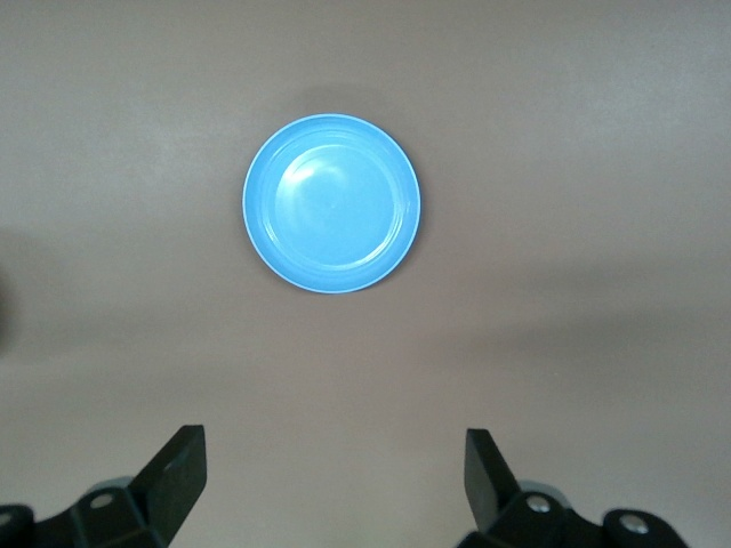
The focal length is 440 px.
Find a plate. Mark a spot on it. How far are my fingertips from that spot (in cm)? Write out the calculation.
Where the fingertips would meet: pixel (339, 436), depth ~ 16.4 cm
Plate: pixel (331, 200), depth ~ 51.0 cm
Forward = object depth - fingertip depth = 51.0 - 16.4 = 34.6 cm
Right of the fingertips ~ -3.1 cm
Down from the fingertips ~ -14.7 cm
Straight-line distance = sqrt(forward**2 + right**2 + down**2) = sqrt(34.6**2 + (-3.1)**2 + (-14.7)**2) = 37.7 cm
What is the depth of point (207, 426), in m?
0.577
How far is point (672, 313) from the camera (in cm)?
52.4
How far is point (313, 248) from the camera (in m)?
0.519
